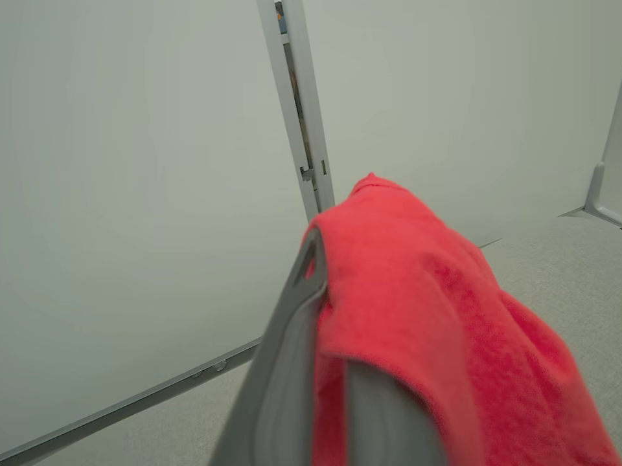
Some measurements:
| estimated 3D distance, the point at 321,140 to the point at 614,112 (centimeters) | 103.0 |
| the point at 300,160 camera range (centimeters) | 70.1 |
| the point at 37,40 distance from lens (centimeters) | 45.4 |
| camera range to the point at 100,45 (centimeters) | 48.6 |
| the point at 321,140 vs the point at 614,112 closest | point at 321,140 |
